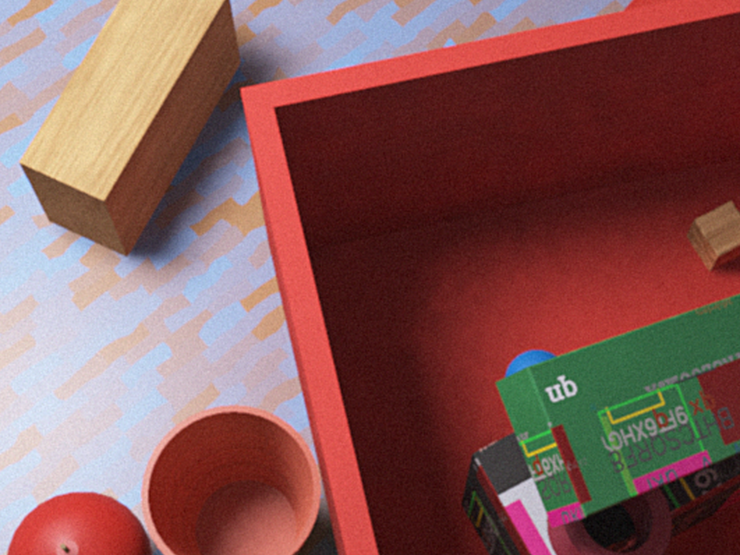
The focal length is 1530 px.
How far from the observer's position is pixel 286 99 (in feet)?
2.156

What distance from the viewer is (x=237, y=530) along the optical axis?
75.7 cm

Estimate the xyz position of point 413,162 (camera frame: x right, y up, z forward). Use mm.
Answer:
(21, 55, 739)

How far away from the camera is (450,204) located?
79.7 centimetres

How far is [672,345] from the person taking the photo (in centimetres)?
63.3

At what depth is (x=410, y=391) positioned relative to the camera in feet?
2.572

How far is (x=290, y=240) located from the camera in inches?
24.94

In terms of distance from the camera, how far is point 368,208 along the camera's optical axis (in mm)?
778

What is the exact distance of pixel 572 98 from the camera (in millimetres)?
714

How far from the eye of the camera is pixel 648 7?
67.3 cm

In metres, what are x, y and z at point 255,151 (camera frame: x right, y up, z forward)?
(-0.048, 0.053, 0.648)
